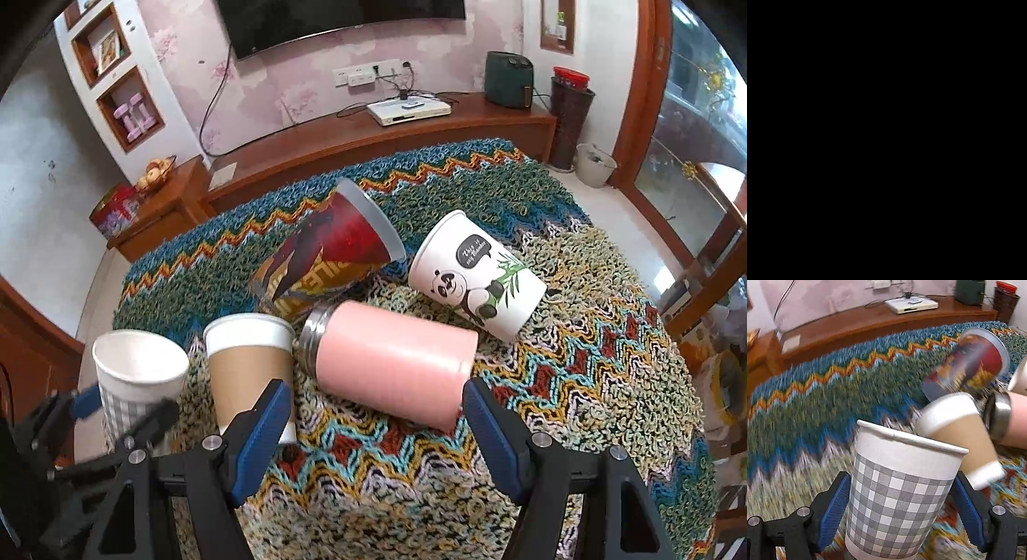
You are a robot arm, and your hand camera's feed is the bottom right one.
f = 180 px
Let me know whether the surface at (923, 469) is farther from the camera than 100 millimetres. nope
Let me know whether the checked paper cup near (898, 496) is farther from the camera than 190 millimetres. nope
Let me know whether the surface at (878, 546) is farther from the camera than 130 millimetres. nope
